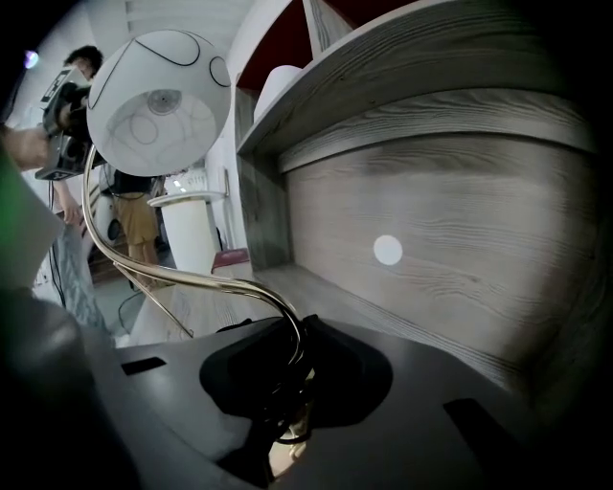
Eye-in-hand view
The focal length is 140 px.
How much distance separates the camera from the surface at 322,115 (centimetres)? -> 18.0cm
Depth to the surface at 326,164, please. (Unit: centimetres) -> 27.0cm
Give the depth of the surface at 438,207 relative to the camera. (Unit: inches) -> 5.6in
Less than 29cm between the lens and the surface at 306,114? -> yes
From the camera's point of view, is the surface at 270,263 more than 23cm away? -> yes
